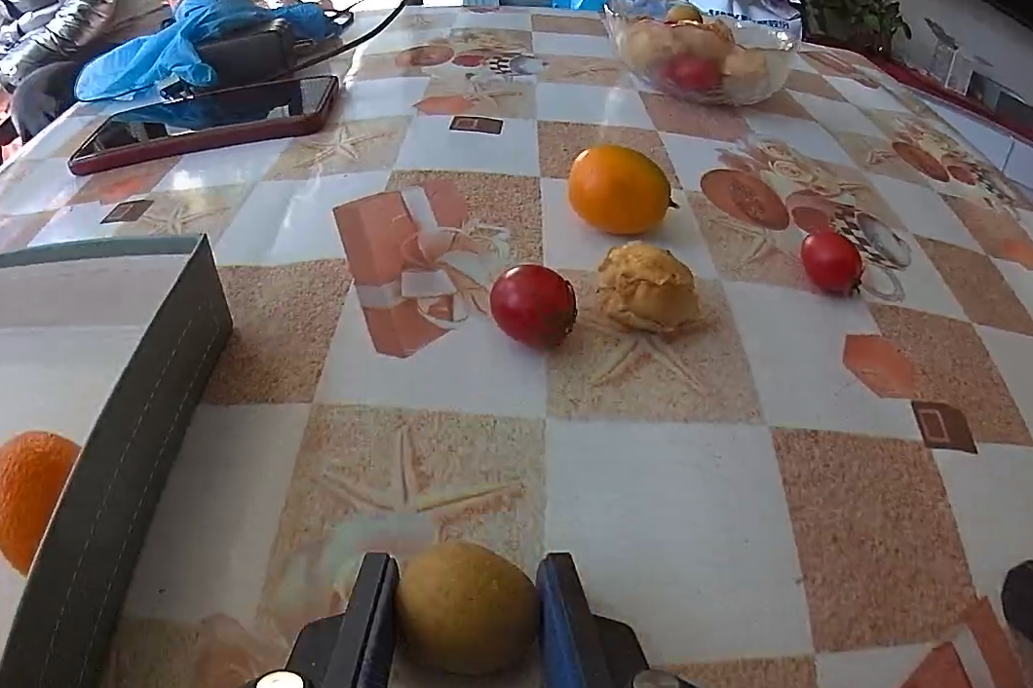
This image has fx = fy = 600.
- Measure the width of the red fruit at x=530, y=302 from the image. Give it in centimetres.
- 2.5 centimetres.
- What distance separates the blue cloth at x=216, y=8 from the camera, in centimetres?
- 30.3 centimetres.
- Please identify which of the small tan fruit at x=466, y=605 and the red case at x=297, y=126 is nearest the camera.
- The small tan fruit.
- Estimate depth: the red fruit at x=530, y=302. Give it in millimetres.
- 162 millimetres.
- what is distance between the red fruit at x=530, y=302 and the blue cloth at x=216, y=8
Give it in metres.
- 0.337 metres.
